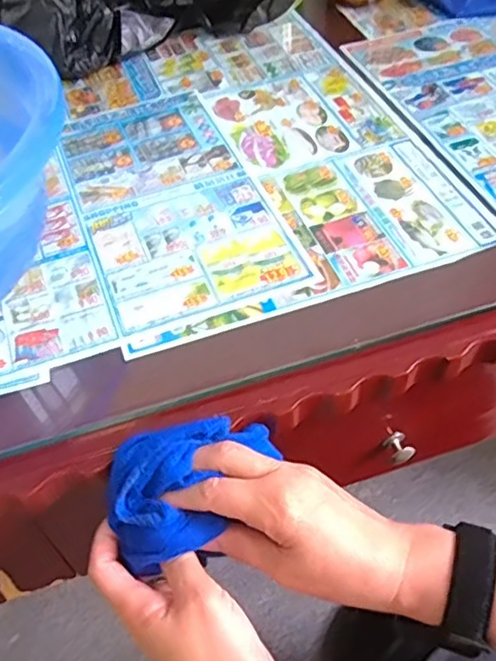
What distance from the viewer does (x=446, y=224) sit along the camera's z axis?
0.471 metres

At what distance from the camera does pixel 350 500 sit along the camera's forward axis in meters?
0.352

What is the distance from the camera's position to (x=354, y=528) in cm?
33.1

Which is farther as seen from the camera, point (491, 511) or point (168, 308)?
point (491, 511)

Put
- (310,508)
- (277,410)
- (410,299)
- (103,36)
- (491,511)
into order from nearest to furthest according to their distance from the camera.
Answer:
(310,508), (277,410), (410,299), (103,36), (491,511)

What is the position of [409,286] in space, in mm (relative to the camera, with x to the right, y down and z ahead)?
(113, -30, 438)

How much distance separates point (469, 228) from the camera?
1.542 feet

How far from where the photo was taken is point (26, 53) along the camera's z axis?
0.450 metres

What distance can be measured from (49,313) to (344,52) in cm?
42.4

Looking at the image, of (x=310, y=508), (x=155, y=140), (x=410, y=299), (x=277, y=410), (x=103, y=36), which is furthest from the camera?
(x=103, y=36)

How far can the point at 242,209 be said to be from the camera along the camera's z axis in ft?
1.641

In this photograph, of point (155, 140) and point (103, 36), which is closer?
point (155, 140)

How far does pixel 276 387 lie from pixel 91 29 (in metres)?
0.442

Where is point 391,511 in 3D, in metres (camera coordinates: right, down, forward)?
(0.259, 0.327, 1.119)

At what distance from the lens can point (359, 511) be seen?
13.55 inches

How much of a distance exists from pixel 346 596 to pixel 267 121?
1.377ft

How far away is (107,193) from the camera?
0.524 meters

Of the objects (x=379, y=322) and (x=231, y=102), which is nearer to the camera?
(x=379, y=322)

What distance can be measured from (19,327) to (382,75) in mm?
423

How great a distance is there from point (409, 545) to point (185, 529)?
122mm

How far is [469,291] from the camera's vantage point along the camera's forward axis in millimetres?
434

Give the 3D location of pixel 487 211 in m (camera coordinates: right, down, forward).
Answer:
(0.182, -0.090, 0.479)

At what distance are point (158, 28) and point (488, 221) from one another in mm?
419
